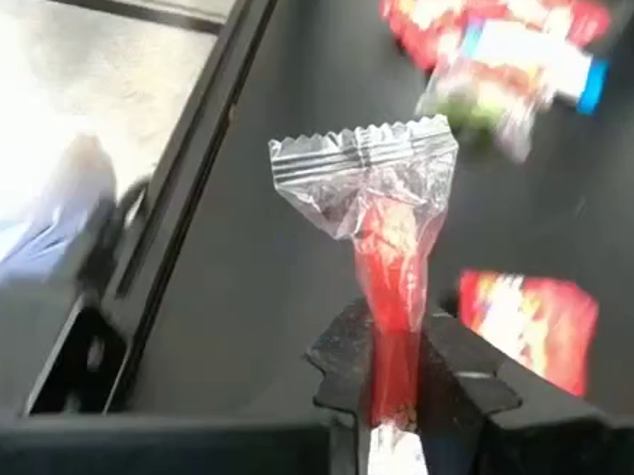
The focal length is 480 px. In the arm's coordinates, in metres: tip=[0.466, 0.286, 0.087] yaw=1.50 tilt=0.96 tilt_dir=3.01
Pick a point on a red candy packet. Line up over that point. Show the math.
Red candy packet: pixel (532, 314)
Going straight down, the gripper lands at: (387, 327)
Error right in the picture ~ 0.069 m
Error up in the picture ~ 0.035 m
Picture right, in the arm's axes = (cos(yaw), sin(yaw)) = (cos(1.50), sin(1.50)) = (0.071, 0.997)
Picture up, in the arm's axes = (-sin(yaw), cos(yaw)) = (-0.997, 0.071)
Move = error right * picture right + error up * picture up = 0.069 * (0.071, 0.997) + 0.035 * (-0.997, 0.071) = (-0.030, 0.071) m
New position = tip + move = (0.466, 0.286) + (-0.030, 0.071) = (0.436, 0.357) m
Distance to move = sqrt((-0.030)**2 + 0.071**2) = 0.077 m
Already lined up (within 0.02 m)? 0.077 >= 0.02, so no
